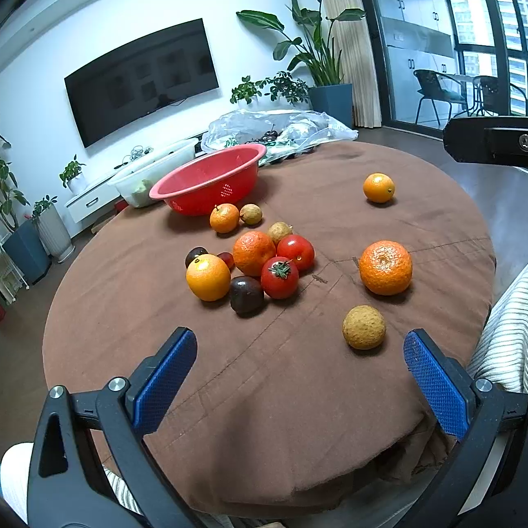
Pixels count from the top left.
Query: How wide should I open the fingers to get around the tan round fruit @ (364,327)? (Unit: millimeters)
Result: About 28 millimeters
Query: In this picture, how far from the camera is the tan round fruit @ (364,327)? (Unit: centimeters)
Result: About 14.4 centimeters
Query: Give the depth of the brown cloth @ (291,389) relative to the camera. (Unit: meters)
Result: About 0.139 meters
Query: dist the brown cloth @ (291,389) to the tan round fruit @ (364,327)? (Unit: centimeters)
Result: About 5.9 centimeters
